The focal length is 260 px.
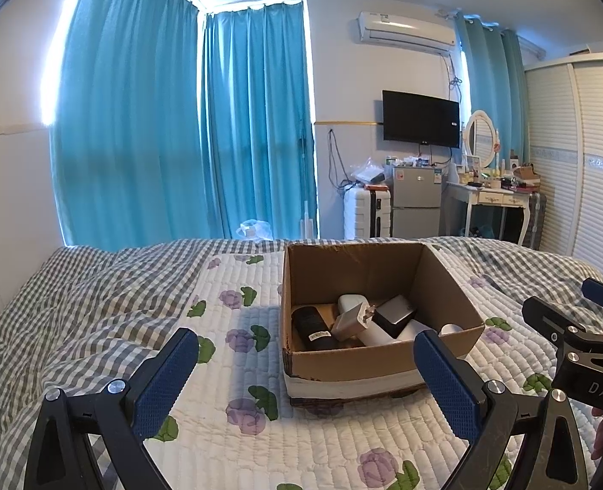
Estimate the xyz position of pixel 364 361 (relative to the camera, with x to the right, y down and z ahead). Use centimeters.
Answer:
(5.6, 10.3, 21.3)

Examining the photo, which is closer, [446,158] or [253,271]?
[253,271]

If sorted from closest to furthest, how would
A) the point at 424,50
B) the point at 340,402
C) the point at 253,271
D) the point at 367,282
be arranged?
the point at 340,402, the point at 367,282, the point at 253,271, the point at 424,50

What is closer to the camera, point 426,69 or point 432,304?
point 432,304

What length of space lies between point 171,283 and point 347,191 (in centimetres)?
170.6

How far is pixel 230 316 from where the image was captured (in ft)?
1.230

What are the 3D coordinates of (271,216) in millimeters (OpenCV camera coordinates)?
(-265, -252, 2284)

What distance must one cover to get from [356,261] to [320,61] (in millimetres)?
2117

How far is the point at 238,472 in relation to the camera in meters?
0.163

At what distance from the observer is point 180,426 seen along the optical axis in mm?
178

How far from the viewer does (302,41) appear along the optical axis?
1797 millimetres

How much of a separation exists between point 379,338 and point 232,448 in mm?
220

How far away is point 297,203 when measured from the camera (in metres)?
2.276

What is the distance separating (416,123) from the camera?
185.5 centimetres

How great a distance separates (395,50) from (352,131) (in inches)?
35.48

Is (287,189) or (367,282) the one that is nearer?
(367,282)

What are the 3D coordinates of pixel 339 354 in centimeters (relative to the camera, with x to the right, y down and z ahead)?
(3.2, 9.2, 20.6)

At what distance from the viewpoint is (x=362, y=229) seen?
181.3 centimetres

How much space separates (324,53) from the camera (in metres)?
1.775

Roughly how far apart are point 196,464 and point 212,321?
0.219 m

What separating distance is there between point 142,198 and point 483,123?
264.8 cm

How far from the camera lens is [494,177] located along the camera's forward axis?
1796 mm

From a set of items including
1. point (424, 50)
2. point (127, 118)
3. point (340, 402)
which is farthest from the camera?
point (424, 50)
